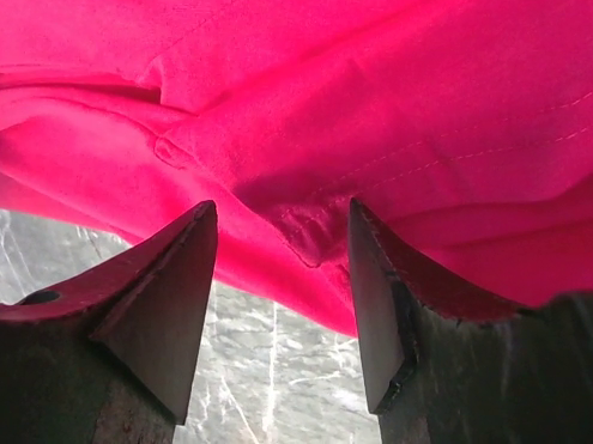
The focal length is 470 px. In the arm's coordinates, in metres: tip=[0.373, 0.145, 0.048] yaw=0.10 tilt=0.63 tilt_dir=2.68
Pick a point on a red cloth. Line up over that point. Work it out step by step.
Red cloth: at (437, 46)
Where the gripper would land: (292, 201)
Gap right in the picture ≈ 0.036 m
Gap up in the picture ≈ 0.056 m
Picture right, in the arm's axes = (cos(yaw), sin(yaw)) = (cos(0.10), sin(0.10)) = (0.995, 0.100)
Picture up, in the arm's axes = (-sin(yaw), cos(yaw)) = (-0.100, 0.995)
Move = gap right × picture right + gap up × picture up = 0.036 × (0.995, 0.100) + 0.056 × (-0.100, 0.995) = (0.030, 0.059) m
New position = tip + move = (0.373, 0.145) + (0.030, 0.059) = (0.403, 0.204) m
Length of the move = √(0.030² + 0.059²) = 0.066 m
Lined up before moving (within 0.02 m)? 0.066 ≥ 0.02, so no
